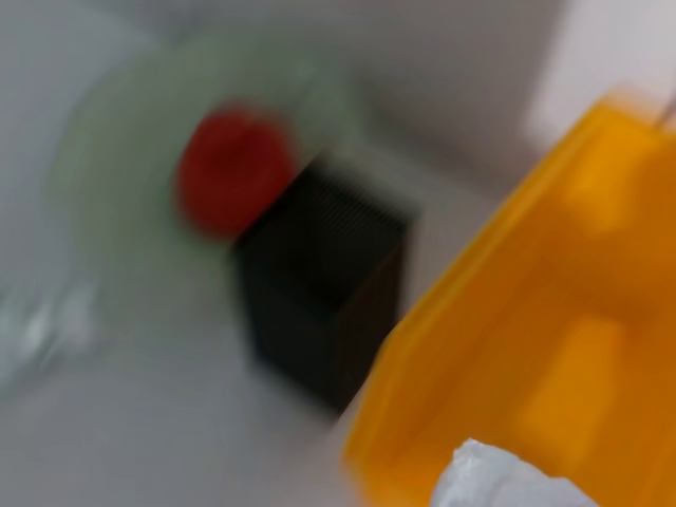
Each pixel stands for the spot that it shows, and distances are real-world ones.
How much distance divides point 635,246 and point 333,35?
0.265 meters

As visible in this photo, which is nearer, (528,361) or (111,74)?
(528,361)

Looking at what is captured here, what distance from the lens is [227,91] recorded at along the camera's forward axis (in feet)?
1.617

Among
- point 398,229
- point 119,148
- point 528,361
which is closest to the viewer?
point 398,229

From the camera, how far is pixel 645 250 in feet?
1.300

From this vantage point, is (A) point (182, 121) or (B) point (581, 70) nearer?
(B) point (581, 70)

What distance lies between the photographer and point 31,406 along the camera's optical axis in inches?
15.40

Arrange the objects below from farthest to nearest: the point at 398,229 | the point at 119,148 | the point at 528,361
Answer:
the point at 119,148
the point at 528,361
the point at 398,229

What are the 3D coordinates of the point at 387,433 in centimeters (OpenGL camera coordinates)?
(2.1, -8.9, -31.9)

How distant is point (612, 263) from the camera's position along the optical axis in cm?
41.0

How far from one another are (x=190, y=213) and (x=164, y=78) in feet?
0.382

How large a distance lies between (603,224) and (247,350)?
0.776 feet

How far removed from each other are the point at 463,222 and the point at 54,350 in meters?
0.284

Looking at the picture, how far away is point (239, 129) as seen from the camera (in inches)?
16.87

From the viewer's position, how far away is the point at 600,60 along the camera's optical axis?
1.309ft

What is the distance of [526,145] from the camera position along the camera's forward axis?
18.34 inches

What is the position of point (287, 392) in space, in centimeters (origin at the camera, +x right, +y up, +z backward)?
(-3.5, -8.4, -39.0)

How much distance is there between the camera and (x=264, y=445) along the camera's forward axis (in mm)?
373

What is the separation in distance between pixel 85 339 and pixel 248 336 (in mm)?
114

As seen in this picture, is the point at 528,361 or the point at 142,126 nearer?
the point at 528,361

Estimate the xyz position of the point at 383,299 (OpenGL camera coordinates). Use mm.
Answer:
(21, -24, -350)

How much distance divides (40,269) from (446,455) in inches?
11.69

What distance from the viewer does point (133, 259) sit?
446 mm
